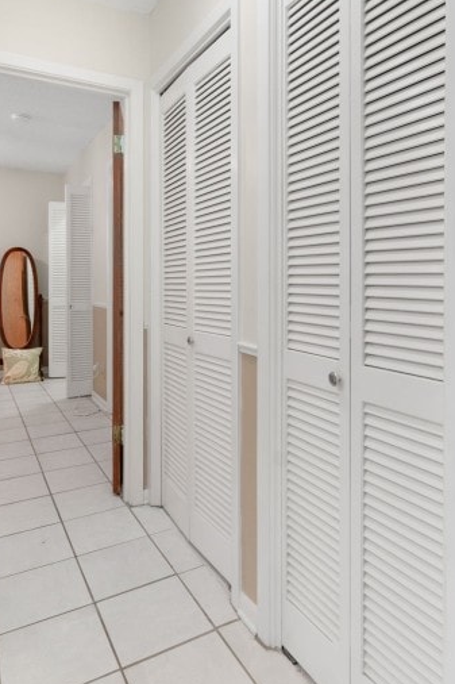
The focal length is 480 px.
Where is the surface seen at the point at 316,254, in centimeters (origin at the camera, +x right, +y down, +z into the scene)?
(25, -25, 133)

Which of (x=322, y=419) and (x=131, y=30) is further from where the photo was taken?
(x=131, y=30)

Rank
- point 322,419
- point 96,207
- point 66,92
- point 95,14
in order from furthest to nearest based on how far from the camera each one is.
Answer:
point 96,207 > point 66,92 > point 95,14 > point 322,419

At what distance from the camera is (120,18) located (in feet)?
7.54

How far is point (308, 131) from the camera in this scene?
4.33ft

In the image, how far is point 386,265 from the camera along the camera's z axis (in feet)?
3.66

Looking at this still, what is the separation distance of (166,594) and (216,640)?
298 millimetres

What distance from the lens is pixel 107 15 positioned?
226cm

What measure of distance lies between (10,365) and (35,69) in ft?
13.0

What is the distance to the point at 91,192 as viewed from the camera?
4638 millimetres

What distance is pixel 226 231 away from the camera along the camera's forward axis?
179cm

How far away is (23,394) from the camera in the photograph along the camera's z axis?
4988mm

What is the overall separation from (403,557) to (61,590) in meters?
1.35

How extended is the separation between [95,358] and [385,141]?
4.03m

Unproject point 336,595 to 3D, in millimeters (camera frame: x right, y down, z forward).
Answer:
(288, 659, 1355)

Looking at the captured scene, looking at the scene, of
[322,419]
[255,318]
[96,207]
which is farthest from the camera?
[96,207]

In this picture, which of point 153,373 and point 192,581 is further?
point 153,373

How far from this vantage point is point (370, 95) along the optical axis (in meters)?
1.10

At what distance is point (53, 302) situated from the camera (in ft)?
18.7

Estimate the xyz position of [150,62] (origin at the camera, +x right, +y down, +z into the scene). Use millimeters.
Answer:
(-406, -1469, 2371)

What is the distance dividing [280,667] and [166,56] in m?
2.45

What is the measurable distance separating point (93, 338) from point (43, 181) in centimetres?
251

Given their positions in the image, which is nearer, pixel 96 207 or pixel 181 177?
pixel 181 177
